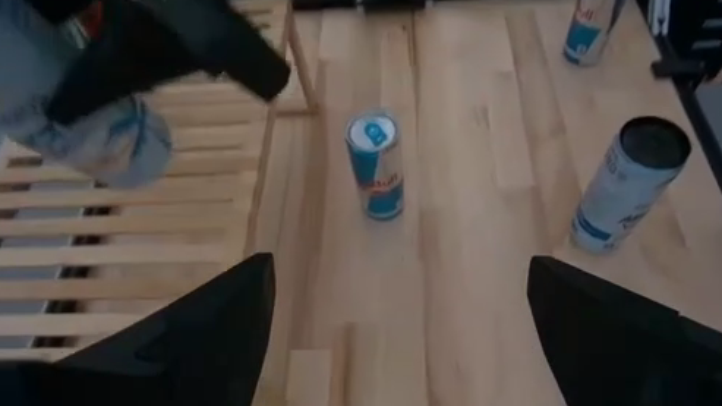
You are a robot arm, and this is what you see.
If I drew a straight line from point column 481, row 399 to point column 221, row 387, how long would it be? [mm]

415 millimetres

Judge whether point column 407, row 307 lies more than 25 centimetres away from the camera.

yes

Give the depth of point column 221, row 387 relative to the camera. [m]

0.075 metres

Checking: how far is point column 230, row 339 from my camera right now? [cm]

7.7 centimetres

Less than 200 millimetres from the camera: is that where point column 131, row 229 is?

no

